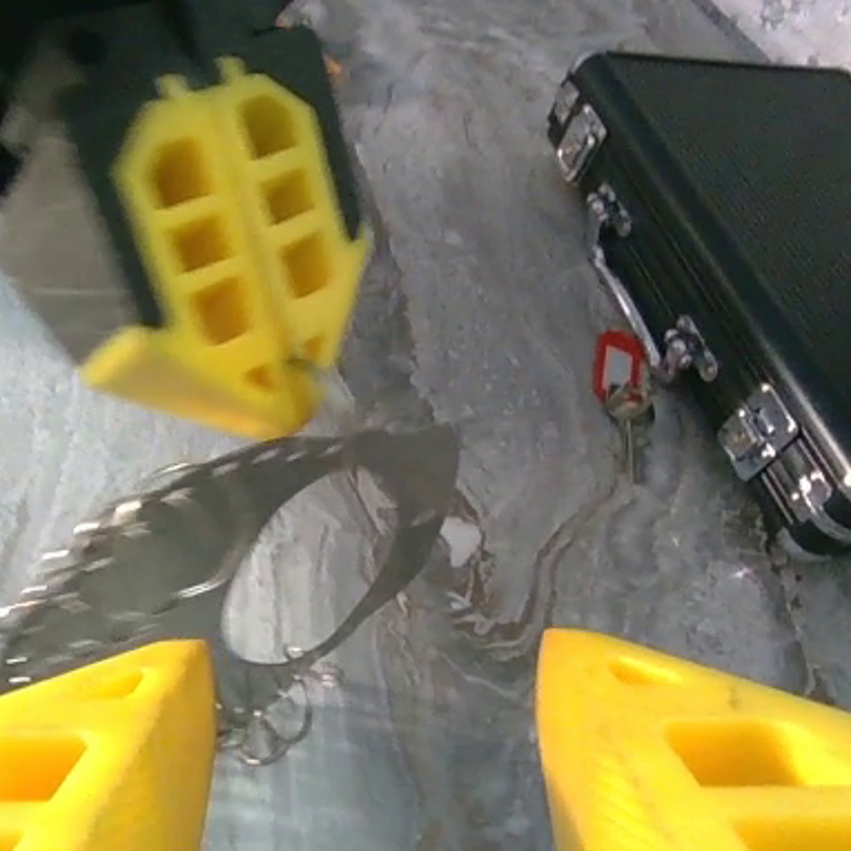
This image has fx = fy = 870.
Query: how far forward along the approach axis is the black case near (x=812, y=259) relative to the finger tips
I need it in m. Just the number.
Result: 0.319
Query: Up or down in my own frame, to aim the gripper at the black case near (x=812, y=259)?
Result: down
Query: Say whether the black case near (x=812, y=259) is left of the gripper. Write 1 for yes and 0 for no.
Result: 0
